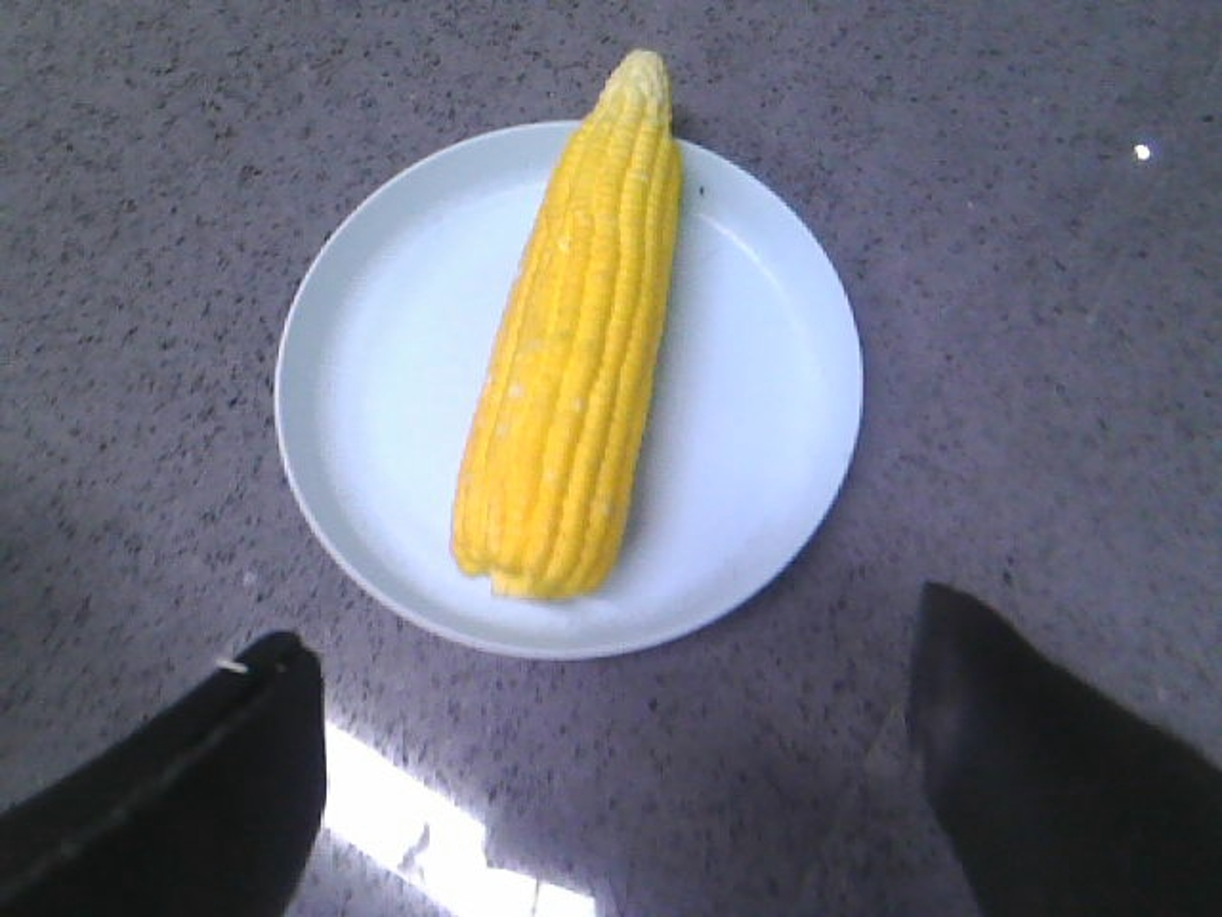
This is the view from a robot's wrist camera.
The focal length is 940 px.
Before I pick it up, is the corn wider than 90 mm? No.
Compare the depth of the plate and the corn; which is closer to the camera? The corn.
